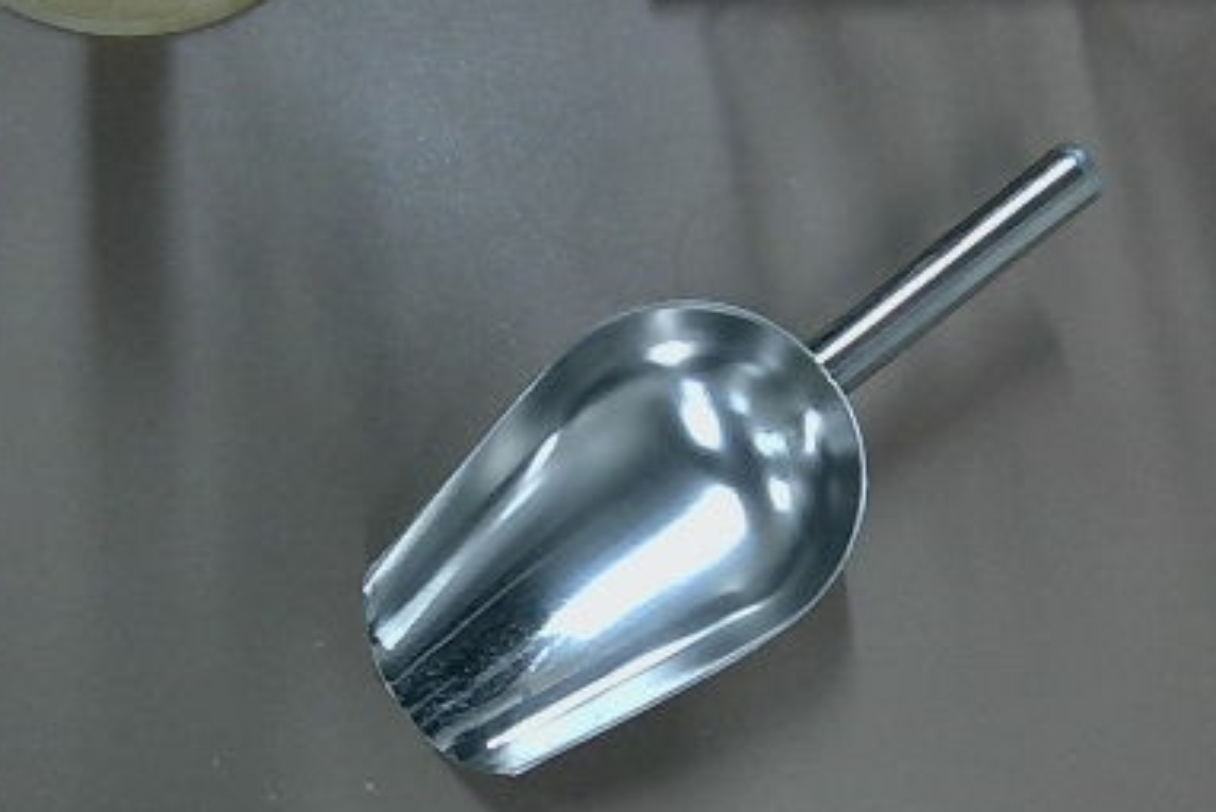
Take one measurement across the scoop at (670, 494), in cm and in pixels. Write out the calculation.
Real span ~ 24.1 cm
Endpoints: (401, 702), (1093, 170)
Span in the image = sqrt((1093 - 401)**2 + (702 - 170)**2) = 873 px
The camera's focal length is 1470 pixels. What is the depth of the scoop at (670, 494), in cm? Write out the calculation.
Depth = focal length * real span / span in the image = 1470 * 24.1 / 873 = 40.6 cm
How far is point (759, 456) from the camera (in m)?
0.415
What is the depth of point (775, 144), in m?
0.462
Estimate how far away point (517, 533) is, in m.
0.411
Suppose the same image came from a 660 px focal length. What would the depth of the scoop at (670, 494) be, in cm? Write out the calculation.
Depth = focal length * real span / span in the image = 660 * 24.1 / 873 = 18.2 cm
